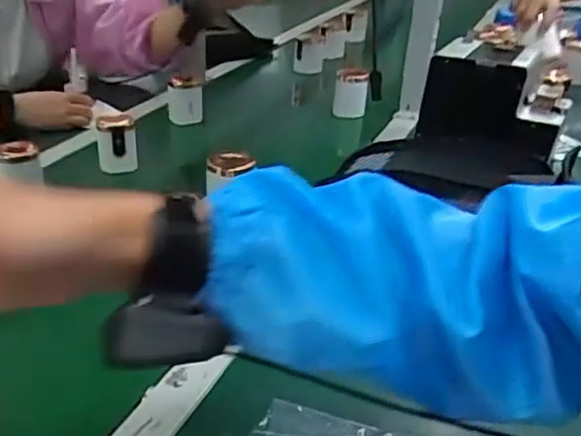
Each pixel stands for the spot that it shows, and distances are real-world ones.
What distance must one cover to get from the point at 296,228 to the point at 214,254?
47 mm

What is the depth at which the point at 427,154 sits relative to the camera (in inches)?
34.20

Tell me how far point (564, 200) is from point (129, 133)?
0.665 meters

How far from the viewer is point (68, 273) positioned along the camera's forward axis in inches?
11.51

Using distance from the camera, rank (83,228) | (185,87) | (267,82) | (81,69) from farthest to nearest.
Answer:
(267,82), (81,69), (185,87), (83,228)

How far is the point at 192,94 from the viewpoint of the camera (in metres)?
1.114

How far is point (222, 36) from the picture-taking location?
58.46 inches

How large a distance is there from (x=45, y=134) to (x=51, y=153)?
0.625 feet

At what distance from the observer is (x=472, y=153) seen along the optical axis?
889mm

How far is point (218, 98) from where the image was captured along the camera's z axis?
57.86 inches

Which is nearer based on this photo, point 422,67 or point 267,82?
point 422,67

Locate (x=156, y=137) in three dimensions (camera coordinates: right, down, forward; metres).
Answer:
(-0.228, -0.135, 1.055)

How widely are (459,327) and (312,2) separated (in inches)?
90.97

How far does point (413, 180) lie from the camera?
0.713 meters

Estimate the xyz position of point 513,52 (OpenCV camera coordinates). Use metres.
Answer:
(0.309, -0.230, 0.989)

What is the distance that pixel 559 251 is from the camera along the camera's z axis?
33.9 centimetres

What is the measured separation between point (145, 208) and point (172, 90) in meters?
0.834

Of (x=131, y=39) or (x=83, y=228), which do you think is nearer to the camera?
(x=83, y=228)

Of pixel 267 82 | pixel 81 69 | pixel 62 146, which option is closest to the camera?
pixel 62 146

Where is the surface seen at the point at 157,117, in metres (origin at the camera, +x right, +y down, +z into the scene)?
(-0.241, -0.180, 1.130)

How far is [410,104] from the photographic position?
3.927 feet

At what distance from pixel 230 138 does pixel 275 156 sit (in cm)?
9.7
